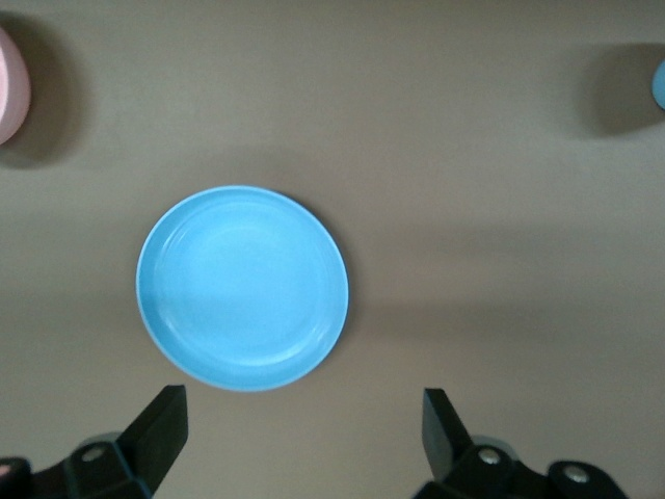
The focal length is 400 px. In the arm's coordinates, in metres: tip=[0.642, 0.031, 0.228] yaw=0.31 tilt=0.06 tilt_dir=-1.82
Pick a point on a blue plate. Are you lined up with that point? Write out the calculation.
Blue plate: pixel (243, 285)
Where the gripper would land: (329, 274)
Gap right in the image ~ -0.085 m
Gap up in the image ~ -0.012 m
Image right, in the arm's axes = (cos(yaw), sin(yaw)) = (cos(0.31), sin(0.31)) = (0.952, 0.305)
Image up, in the arm's axes = (-sin(yaw), cos(yaw)) = (-0.305, 0.952)
Move = gap right * image right + gap up * image up = -0.085 * (0.952, 0.305) + (-0.012) * (-0.305, 0.952) = (-0.077, -0.037) m
Goal = tip + move = (0.642, 0.031) + (-0.077, -0.037) = (0.565, -0.006) m
Distance to move = sqrt((-0.077)**2 + (-0.037)**2) = 0.085 m
Lined up (within 0.02 m)? 0.085 >= 0.02, so no
